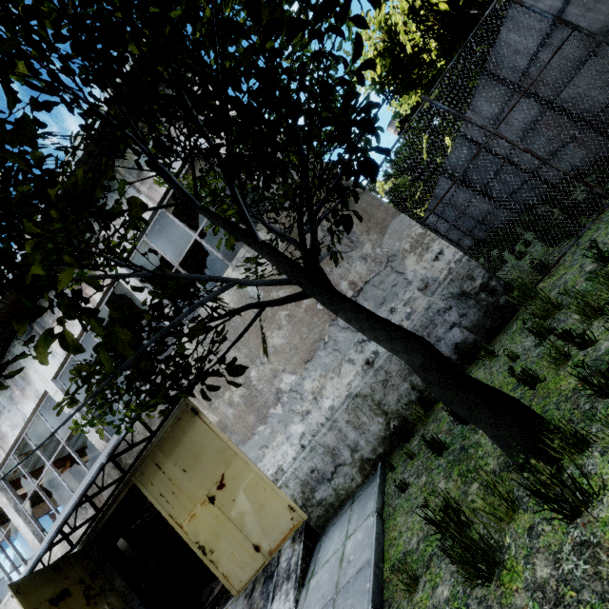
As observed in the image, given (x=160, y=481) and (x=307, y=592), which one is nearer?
(x=307, y=592)

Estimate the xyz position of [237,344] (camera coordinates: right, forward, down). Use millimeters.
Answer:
(-1590, 7215, 958)

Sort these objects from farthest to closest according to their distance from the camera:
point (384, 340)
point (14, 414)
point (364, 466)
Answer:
point (14, 414) > point (364, 466) > point (384, 340)

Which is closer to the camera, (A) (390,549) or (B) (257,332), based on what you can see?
(A) (390,549)

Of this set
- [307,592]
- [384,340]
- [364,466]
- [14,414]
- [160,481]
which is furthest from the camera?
[14,414]

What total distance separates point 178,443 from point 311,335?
443cm

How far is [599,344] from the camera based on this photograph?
3.17 meters

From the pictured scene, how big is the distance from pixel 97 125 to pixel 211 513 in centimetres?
981

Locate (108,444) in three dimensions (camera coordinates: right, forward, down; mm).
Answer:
(-4948, 7668, 3534)

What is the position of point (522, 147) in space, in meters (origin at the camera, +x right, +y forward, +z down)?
(4.14, 5.77, -2.99)

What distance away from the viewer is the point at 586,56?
5.94m

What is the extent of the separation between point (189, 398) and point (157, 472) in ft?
7.17

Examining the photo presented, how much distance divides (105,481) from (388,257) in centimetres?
943

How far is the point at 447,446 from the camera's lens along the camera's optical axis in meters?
4.36

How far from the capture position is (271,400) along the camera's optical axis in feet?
22.9

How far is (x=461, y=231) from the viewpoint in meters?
18.5

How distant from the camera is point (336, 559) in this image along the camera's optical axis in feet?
16.6

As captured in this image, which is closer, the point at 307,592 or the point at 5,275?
the point at 5,275

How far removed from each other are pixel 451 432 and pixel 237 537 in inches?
228

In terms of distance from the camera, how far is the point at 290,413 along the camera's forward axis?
6.87m

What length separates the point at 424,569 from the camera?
3105 mm

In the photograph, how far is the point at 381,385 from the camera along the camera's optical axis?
20.8ft

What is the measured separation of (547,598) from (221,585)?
12219mm
